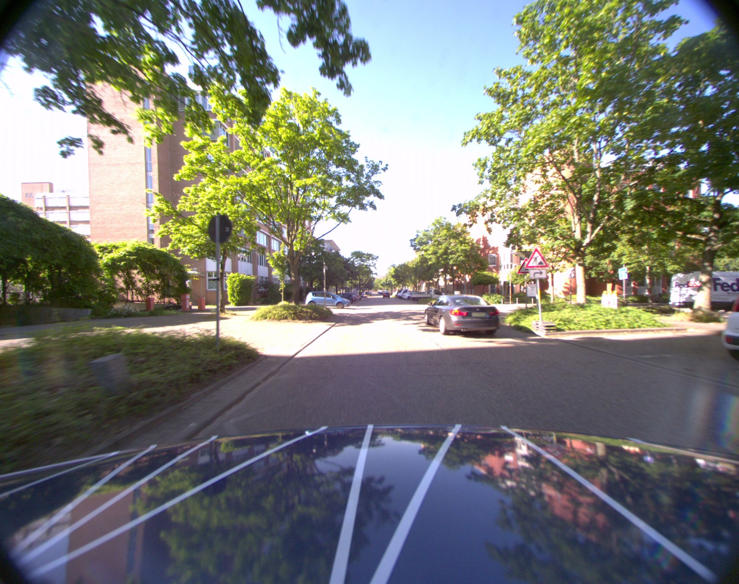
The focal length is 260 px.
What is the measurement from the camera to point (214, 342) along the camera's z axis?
5534mm

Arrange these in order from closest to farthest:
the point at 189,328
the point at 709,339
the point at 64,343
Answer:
the point at 64,343 < the point at 709,339 < the point at 189,328

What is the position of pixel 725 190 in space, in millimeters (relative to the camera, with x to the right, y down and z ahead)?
(11101, -3269, 8121)

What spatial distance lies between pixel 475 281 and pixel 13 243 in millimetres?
42357

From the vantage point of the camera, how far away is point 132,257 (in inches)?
719

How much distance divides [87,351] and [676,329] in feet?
52.1

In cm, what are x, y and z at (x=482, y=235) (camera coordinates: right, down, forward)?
(1898, -1017, 4422)

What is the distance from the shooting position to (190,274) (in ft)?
78.8

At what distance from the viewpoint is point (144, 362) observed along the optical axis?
4282mm

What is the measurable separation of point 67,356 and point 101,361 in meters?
0.67

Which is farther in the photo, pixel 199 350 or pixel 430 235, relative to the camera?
pixel 430 235

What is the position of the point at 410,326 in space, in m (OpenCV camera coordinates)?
(1.80, 1.46, 11.88)

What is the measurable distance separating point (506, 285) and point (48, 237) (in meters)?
48.3

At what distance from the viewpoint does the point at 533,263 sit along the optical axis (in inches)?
357

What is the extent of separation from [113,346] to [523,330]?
38.4 feet

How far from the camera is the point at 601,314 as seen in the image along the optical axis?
998cm

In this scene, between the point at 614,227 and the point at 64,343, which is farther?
the point at 614,227

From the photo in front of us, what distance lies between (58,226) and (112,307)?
5.35m

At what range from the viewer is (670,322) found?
1044 cm

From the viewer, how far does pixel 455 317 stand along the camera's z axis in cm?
771

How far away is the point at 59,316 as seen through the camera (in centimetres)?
1540

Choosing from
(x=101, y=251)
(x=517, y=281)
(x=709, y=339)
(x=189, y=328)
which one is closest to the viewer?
(x=709, y=339)
